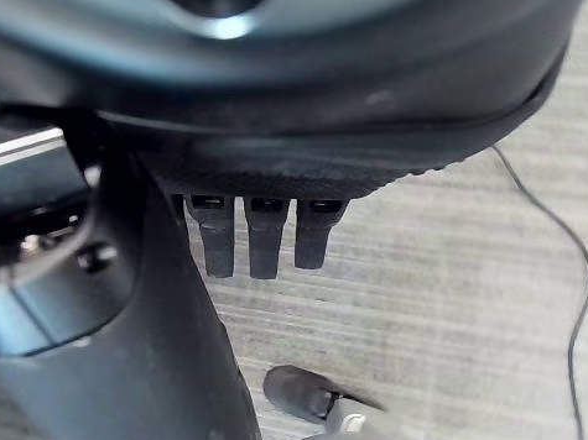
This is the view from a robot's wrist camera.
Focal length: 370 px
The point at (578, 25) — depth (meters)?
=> 0.760m
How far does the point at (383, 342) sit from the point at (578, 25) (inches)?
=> 26.8in
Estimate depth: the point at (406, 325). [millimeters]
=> 619mm
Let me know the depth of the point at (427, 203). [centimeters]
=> 67.7cm
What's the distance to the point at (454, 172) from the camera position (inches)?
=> 27.2in
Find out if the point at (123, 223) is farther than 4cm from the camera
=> yes
